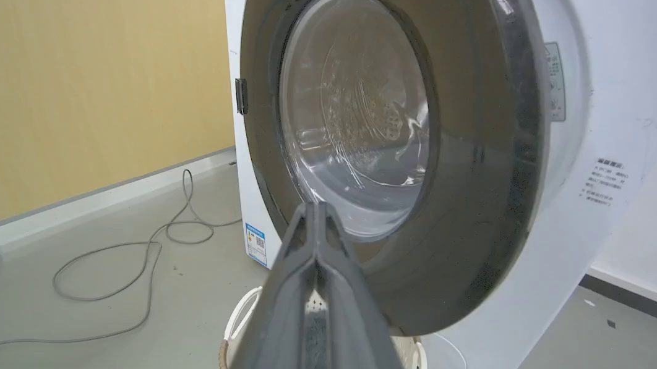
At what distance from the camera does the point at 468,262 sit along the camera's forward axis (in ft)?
0.768

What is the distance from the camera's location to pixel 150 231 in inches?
35.61

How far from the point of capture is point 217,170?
1.288m

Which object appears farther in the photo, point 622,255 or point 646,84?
point 622,255

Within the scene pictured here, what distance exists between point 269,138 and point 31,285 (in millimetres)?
736

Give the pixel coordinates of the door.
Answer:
(472, 159)

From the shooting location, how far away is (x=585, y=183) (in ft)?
1.051

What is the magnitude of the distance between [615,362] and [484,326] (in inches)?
17.59

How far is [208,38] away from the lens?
1069 millimetres

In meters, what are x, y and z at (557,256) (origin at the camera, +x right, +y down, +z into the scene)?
(0.267, 0.084, 0.361)

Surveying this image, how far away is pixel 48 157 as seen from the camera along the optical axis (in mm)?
820

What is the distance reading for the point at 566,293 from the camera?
0.372m

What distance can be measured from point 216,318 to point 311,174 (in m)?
0.404

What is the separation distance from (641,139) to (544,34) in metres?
0.133

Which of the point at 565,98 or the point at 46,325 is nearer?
the point at 565,98

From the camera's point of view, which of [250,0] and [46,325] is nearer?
[250,0]

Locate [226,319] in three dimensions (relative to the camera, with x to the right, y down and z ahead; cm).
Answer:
(-22.9, 30.4, 65.7)

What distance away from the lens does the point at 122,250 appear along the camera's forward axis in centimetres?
82.3
